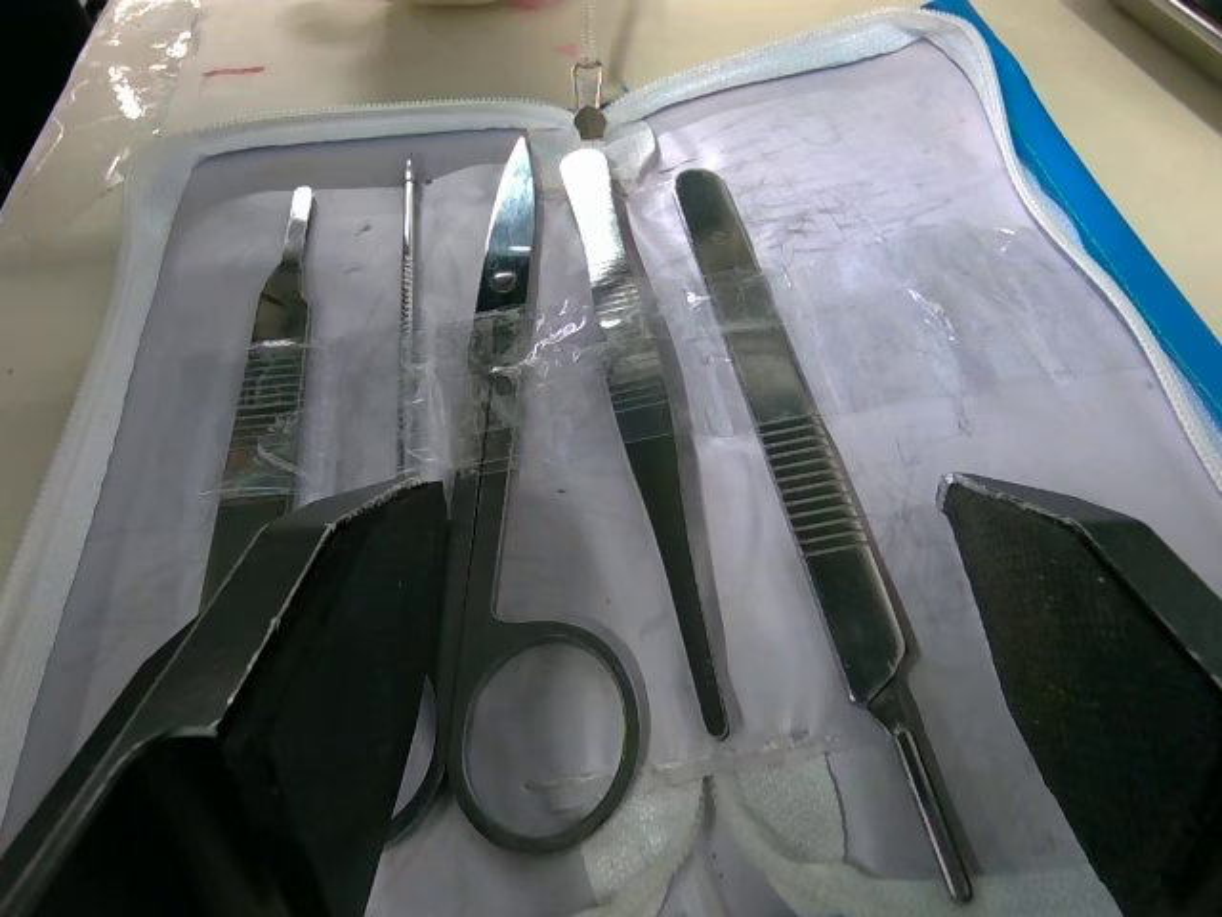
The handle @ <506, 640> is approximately 1 inch in width.
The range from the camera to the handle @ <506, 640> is 4 inches.
